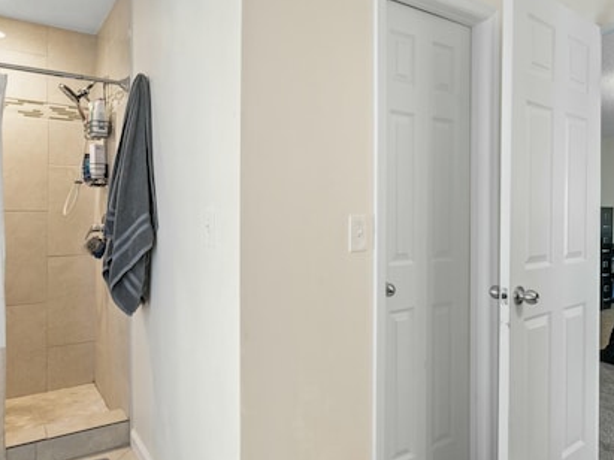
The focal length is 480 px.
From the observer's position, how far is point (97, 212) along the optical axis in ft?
9.85

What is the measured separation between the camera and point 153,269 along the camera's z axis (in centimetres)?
213

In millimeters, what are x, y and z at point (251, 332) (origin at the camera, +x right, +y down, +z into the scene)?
(-165, 302, 1415)

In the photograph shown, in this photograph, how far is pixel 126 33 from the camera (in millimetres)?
2456

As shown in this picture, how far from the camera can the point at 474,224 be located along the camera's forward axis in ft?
7.07

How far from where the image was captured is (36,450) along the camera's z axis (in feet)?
7.28

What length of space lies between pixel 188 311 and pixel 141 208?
556mm

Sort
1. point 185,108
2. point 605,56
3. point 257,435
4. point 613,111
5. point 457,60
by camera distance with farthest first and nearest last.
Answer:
point 613,111, point 605,56, point 457,60, point 185,108, point 257,435

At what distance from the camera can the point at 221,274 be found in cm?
149

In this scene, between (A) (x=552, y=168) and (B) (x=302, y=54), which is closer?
(B) (x=302, y=54)

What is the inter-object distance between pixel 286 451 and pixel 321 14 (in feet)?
4.52

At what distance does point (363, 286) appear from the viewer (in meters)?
1.67

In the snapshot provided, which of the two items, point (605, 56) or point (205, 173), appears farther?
point (605, 56)

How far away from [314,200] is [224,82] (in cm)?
45

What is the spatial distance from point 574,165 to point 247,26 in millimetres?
1451

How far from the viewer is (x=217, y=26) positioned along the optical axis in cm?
150

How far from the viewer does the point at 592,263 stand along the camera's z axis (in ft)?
7.06

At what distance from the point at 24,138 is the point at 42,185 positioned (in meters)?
0.30

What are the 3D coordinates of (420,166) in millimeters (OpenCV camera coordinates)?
(455, -256, 1981)

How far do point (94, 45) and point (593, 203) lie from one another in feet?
9.79

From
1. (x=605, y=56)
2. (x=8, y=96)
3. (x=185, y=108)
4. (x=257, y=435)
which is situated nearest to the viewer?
(x=257, y=435)

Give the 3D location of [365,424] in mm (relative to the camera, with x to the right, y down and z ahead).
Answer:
(199, 677, 1685)

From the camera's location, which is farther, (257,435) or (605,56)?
(605,56)
